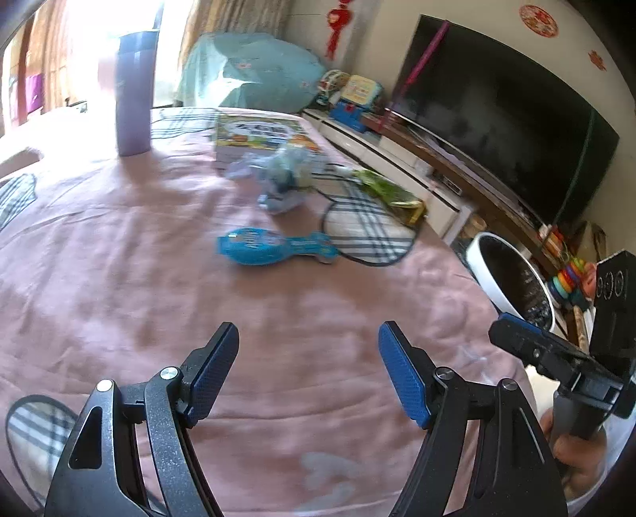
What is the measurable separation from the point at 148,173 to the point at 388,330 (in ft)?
1.019

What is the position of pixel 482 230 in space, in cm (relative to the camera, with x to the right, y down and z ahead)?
(81.9, -14.3, 91.6)

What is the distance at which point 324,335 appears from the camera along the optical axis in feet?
0.562

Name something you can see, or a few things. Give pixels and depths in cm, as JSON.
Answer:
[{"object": "picture book", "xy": [262, 137], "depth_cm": 32.5}, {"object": "crumpled pale-blue tissue", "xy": [280, 179], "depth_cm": 21.9}, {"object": "blue wrapper", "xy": [274, 246], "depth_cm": 19.8}, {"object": "purple bottle", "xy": [133, 93], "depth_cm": 21.4}, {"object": "pink bedspread", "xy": [119, 258], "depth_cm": 16.3}, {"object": "green snack bag", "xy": [387, 193], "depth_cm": 30.9}]

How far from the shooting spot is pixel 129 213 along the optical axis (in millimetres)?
197

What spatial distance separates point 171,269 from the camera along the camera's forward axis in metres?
0.173

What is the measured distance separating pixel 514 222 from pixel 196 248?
113.1 centimetres

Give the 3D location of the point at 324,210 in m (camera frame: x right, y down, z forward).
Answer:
(0.022, -0.060, 0.280)

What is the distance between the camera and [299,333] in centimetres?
16.8

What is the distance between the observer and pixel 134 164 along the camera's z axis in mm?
257

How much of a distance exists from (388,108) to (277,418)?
1.488 meters

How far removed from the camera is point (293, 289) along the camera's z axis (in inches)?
7.57

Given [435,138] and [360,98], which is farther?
[360,98]

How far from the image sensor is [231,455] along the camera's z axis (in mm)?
100

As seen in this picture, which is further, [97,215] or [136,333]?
[97,215]

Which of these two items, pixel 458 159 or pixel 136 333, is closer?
pixel 136 333

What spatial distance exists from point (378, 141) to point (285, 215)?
3.944 feet

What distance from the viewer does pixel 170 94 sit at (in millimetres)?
1610
